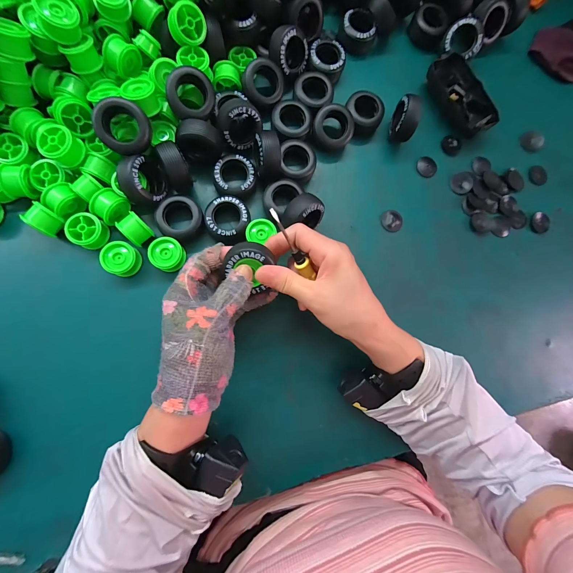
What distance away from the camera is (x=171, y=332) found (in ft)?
0.721

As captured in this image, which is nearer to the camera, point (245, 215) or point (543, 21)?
point (245, 215)

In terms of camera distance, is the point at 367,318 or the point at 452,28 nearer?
the point at 367,318

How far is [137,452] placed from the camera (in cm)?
21.3

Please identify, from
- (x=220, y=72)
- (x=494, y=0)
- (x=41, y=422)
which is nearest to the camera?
(x=41, y=422)

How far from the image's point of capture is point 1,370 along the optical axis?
278 mm

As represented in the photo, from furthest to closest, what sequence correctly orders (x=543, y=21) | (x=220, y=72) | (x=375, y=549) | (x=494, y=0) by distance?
(x=543, y=21), (x=494, y=0), (x=220, y=72), (x=375, y=549)

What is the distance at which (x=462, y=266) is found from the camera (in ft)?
1.181

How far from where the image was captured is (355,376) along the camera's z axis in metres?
0.279

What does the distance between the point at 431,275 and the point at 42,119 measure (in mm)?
466

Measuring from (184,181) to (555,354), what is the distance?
0.496 meters

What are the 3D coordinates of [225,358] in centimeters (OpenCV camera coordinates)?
(-5.2, 6.1, 23.4)

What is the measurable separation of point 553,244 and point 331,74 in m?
0.370

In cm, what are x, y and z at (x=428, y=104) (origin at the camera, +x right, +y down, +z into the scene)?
(18.9, -24.3, 36.8)

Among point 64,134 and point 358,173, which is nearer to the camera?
point 64,134

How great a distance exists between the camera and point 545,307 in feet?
1.179

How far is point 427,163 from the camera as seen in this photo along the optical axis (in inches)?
14.23

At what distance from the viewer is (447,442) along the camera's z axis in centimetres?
26.9

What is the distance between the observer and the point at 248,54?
0.330 metres

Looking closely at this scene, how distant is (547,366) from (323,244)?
34.5 cm

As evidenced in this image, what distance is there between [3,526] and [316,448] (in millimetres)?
308

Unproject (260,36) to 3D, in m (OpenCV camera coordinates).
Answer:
(-0.032, -0.303, 0.334)

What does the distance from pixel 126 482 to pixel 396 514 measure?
0.217m
